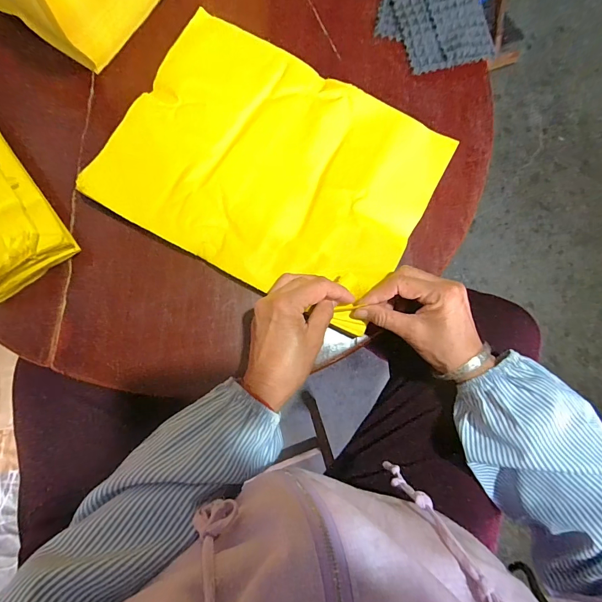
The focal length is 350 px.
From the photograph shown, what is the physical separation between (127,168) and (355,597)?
425 mm

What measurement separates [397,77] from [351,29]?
0.09 metres

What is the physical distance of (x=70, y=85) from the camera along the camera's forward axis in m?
0.45

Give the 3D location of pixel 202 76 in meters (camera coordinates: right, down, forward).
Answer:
(-0.117, -0.264, 0.408)

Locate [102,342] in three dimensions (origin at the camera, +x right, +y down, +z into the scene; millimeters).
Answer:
(-221, 46, 387)

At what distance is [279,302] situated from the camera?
12.66 inches

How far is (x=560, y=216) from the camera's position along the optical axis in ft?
3.35

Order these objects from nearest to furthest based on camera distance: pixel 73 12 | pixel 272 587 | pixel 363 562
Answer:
pixel 272 587
pixel 363 562
pixel 73 12

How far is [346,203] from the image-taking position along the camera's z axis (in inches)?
16.01

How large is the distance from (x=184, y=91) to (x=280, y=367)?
0.34 m

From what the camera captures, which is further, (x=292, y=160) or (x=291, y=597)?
(x=292, y=160)

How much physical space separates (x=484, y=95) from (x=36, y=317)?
0.61 meters

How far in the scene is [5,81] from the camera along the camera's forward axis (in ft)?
1.41

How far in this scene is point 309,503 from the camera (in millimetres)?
219

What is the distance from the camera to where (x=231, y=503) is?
0.742 feet

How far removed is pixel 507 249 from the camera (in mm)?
992

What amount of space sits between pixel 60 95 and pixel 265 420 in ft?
1.57

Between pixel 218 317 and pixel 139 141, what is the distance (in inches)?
8.58

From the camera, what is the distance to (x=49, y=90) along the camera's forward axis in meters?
0.44

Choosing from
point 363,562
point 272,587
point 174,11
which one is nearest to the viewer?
point 272,587

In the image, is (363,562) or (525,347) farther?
(525,347)

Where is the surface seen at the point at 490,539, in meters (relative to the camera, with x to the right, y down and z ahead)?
(0.194, 0.245, 0.373)

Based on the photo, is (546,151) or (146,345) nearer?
(146,345)
